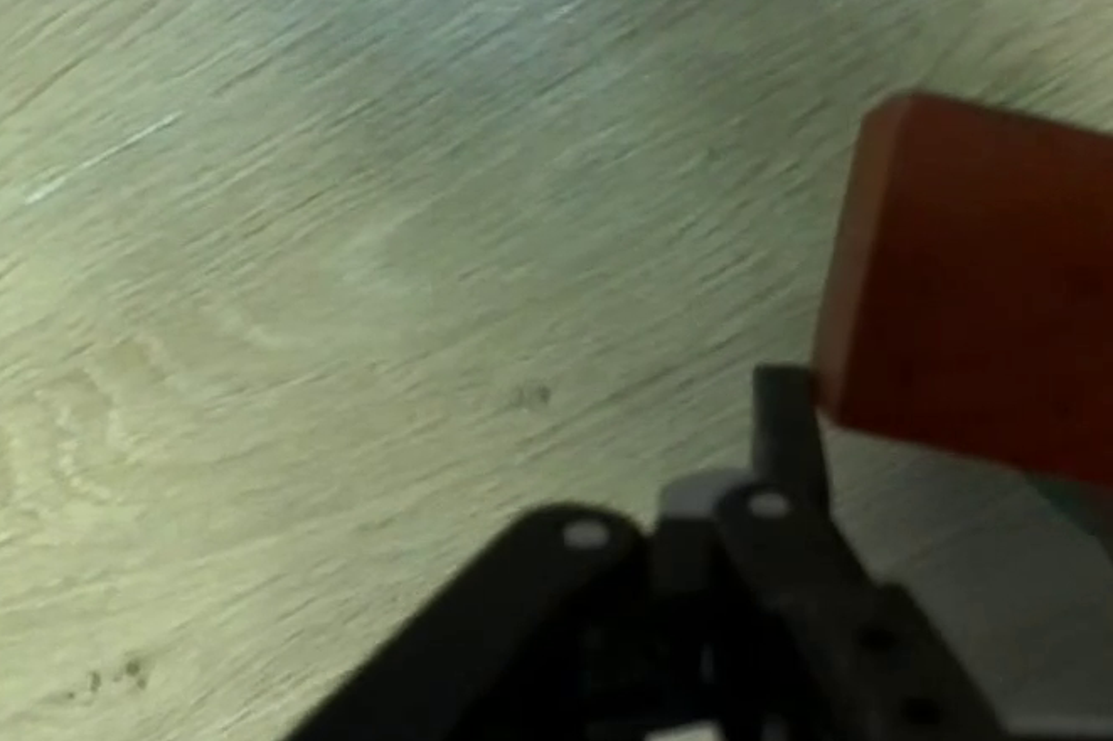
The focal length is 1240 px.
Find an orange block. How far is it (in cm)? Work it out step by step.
Location: (1031, 238)
Edge pixels: (981, 456), (1058, 123)
Size in the image = sqrt((1058 - 981)**2 + (456 - 123)**2) = 342 px
Actual size ~ 4.2 cm
Depth = focal length * actual size / size in the image = 1240 * 4.2 / 342 = 15.2 cm
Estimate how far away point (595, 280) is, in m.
0.29
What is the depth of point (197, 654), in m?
0.31
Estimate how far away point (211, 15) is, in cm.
27.7
